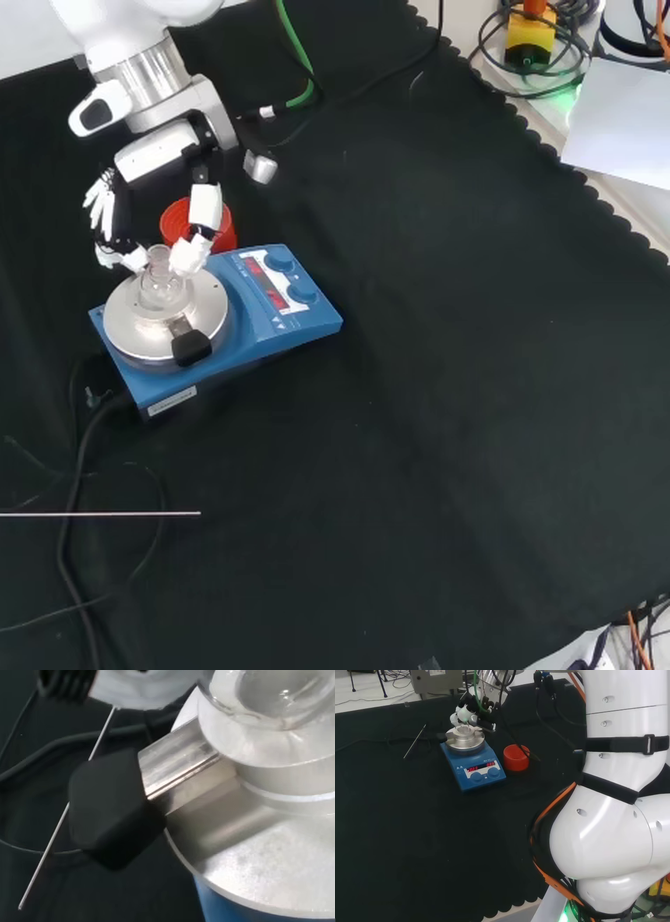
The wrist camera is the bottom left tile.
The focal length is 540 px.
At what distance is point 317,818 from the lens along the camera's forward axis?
6.87 inches

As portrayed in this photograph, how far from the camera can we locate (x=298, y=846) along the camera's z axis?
17.5 cm

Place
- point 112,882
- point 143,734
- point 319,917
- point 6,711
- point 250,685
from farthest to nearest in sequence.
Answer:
point 6,711 → point 143,734 → point 112,882 → point 250,685 → point 319,917

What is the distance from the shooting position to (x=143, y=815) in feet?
0.609

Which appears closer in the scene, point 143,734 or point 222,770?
point 222,770

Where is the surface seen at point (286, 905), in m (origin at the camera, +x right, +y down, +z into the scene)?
(0.036, 0.034, 0.166)

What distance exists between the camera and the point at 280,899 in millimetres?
169

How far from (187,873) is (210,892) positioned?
78 mm

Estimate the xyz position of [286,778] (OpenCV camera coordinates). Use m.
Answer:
(0.036, -0.005, 0.165)

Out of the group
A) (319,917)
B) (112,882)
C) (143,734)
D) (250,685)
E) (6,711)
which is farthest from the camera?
(6,711)

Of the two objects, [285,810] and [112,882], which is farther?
[112,882]

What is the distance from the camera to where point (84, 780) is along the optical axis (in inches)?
8.09

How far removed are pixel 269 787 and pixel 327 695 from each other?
3.3 centimetres

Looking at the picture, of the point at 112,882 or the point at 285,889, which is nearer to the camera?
the point at 285,889

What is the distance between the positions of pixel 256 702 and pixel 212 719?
0.017 m

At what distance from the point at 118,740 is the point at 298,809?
24.4 centimetres

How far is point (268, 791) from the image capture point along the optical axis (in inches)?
6.99

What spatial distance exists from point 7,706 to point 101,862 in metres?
0.366

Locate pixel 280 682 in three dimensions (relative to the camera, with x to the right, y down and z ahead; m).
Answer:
(0.037, -0.037, 0.181)

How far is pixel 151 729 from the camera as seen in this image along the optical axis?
0.389 metres

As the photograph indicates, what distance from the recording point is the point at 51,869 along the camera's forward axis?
0.360m

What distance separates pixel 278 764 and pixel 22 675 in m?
0.428

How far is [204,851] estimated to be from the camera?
193 millimetres
